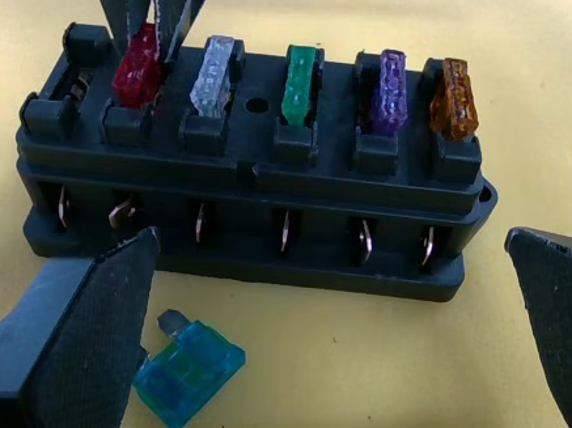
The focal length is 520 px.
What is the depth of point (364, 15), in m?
0.183
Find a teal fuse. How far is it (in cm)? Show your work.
Position in the image: (189, 376)
Edges: (143, 401), (212, 329)
Size in the image = √((212 - 143)² + (401 - 329)²) = 100 px
Physical size ≈ 1.9 cm
Distance = focal length · physical size / size in the image = 520 · 1.9 / 100 = 9.9 cm
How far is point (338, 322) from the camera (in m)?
0.114
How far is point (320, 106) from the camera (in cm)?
11.5
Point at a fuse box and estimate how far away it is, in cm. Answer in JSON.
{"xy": [258, 185], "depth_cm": 10.4}
